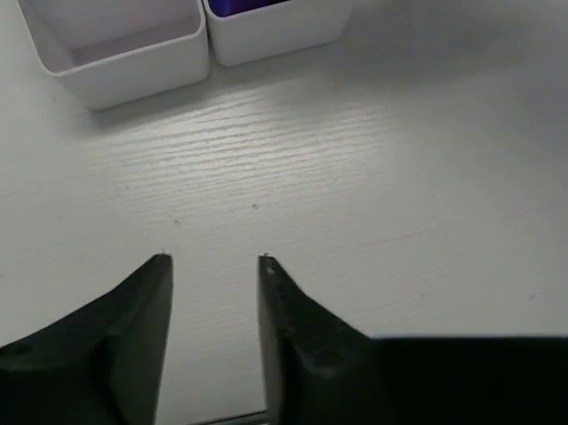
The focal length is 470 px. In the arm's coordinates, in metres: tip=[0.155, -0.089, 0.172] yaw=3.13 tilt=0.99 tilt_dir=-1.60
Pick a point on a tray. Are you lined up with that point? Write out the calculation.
Tray: pixel (126, 55)
Going straight down, the gripper lands at: (220, 264)
Gap right in the picture ≈ -0.051 m
Gap up in the picture ≈ 0.114 m
Picture right, in the arm's axes = (cos(yaw), sin(yaw)) = (cos(3.13), sin(3.13)) = (-1.000, 0.012)
Picture up, in the arm's axes = (-sin(yaw), cos(yaw)) = (-0.012, -1.000)
Move = gap right * picture right + gap up * picture up = -0.051 * (-1.000, 0.012) + 0.114 * (-0.012, -1.000) = (0.050, -0.115) m
Target = tip + move = (0.155, -0.089) + (0.050, -0.115) = (0.205, -0.204) m
Length of the move = sqrt(0.050^2 + (-0.115)^2) = 0.125 m
Lined up (within 0.02 m)? 0.125 >= 0.02, so no
